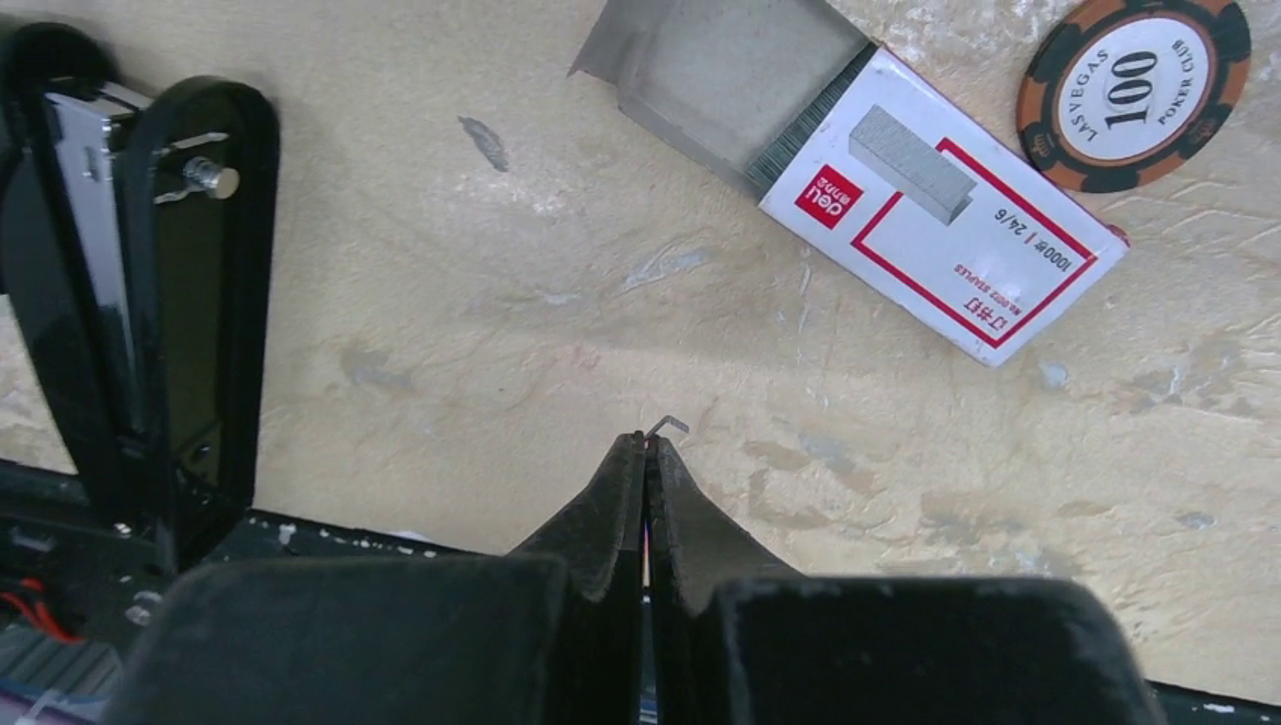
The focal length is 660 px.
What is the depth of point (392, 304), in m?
0.18
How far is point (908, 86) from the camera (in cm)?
12.1
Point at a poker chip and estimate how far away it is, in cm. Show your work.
Location: (1141, 64)
Edge pixels: (1020, 96), (1239, 96)
Size in pixels = 1239 - 1020 = 219 px
Actual size: about 4.0 cm
Distance from the camera = focal length * actual size / size in pixels = 660 * 4.0 / 219 = 12.1 cm
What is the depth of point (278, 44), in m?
0.14
